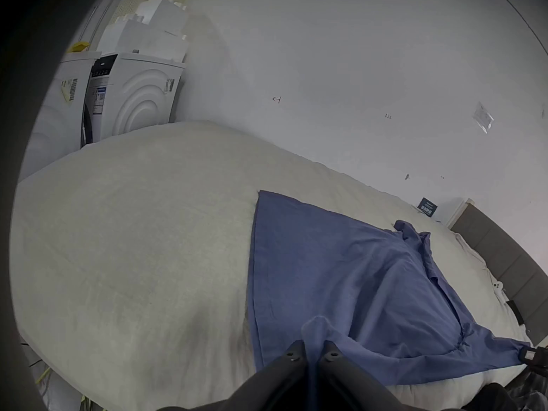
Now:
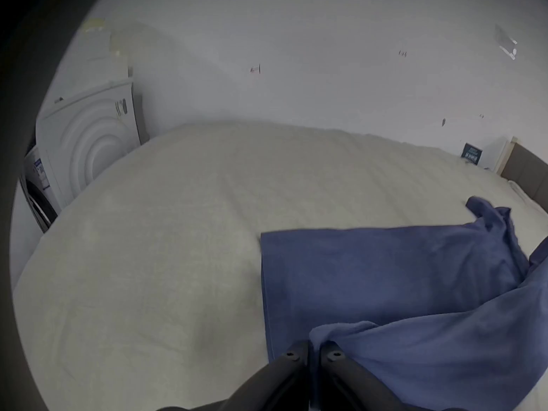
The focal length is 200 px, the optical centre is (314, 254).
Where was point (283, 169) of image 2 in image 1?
[277, 171]
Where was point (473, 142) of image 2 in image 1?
[430, 198]
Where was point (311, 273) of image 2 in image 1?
[281, 209]
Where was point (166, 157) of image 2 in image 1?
[200, 138]
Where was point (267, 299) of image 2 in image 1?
[258, 209]
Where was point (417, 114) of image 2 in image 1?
[386, 167]
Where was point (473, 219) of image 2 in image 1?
[393, 230]
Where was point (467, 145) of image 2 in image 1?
[424, 200]
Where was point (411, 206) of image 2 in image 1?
[348, 210]
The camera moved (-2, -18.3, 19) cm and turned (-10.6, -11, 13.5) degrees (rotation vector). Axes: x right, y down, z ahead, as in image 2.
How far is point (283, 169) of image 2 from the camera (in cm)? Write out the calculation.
In image 1: (277, 171)
Lens distortion: too large to triangulate
Depth by eye ≈ 38.1 cm
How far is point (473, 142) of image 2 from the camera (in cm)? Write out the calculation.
In image 1: (430, 198)
Lens distortion: too large to triangulate
Depth by eye ≈ 85.9 cm
